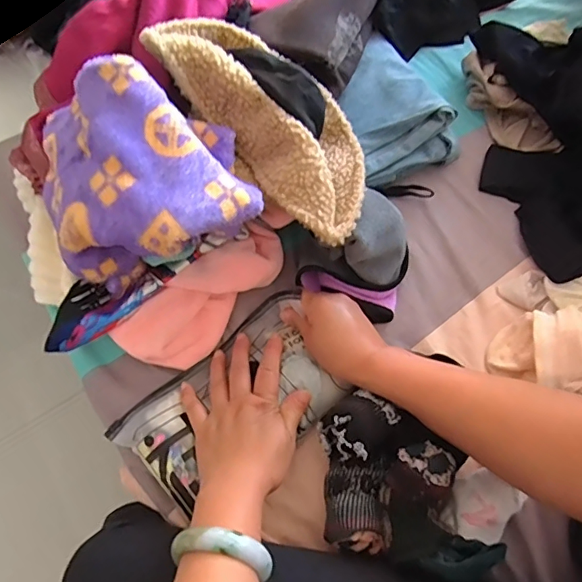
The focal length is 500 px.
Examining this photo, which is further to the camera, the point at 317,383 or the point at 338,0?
the point at 338,0

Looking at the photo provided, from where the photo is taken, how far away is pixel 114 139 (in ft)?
1.352

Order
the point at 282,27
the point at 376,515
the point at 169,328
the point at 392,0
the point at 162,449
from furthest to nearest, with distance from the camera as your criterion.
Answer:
1. the point at 392,0
2. the point at 282,27
3. the point at 169,328
4. the point at 162,449
5. the point at 376,515

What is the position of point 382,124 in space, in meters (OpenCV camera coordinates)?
(0.110, -0.202, 0.601)

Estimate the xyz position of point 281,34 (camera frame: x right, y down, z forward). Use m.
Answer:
(-0.011, -0.294, 0.569)

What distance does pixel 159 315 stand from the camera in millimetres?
517

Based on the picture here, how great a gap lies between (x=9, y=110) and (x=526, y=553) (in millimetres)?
812

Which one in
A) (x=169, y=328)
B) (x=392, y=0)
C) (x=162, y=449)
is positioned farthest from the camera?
(x=392, y=0)

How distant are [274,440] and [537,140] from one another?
1.665ft

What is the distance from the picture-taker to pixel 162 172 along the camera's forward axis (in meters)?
0.411

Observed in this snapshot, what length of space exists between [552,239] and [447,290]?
0.403 feet

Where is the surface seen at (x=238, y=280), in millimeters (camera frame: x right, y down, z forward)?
(-56, -12, 526)

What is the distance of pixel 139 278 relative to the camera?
52.1 centimetres

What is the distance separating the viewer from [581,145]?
1.855 feet

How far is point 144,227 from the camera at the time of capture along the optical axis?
40.0 centimetres

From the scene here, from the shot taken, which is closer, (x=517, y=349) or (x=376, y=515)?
(x=376, y=515)

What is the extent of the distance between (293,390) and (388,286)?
158 mm

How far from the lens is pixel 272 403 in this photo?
18.57 inches

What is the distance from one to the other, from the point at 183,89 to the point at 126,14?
0.160 metres

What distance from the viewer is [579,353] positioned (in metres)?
0.467

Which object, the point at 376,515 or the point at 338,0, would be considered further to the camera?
the point at 338,0

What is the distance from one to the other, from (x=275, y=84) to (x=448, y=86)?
334 millimetres

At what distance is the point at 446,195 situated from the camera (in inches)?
23.97
